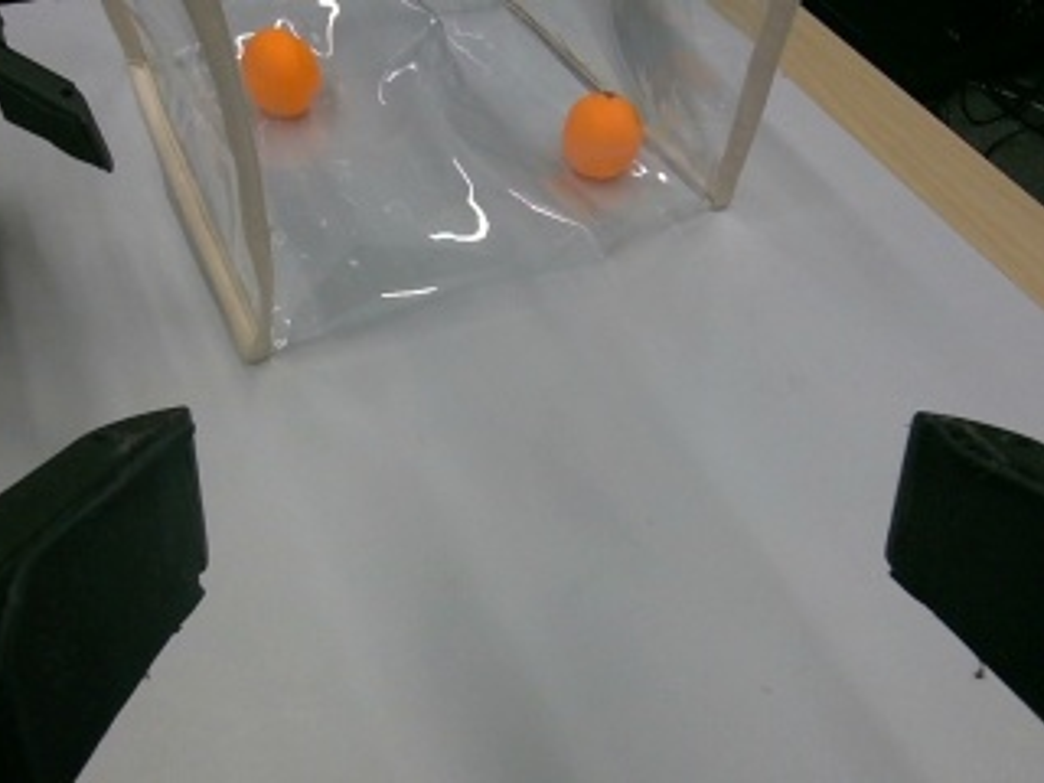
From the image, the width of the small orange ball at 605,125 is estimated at 37 mm.
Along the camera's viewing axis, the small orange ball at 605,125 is 333 mm out.
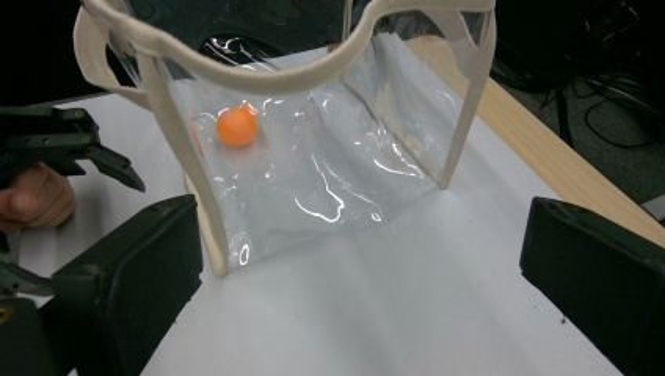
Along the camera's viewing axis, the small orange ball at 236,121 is 356 mm out.
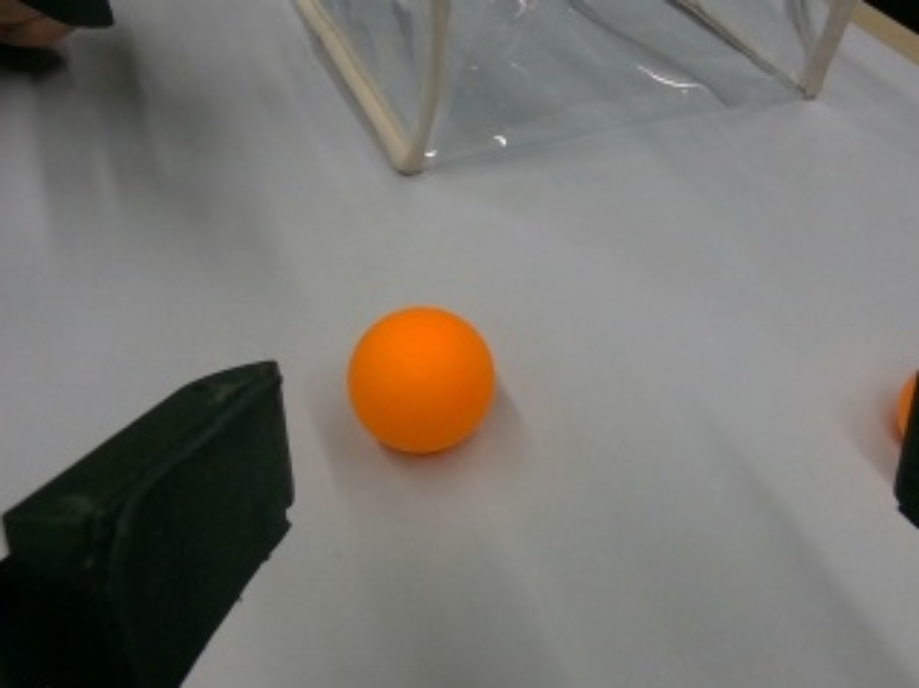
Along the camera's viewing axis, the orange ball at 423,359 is 158 mm out.
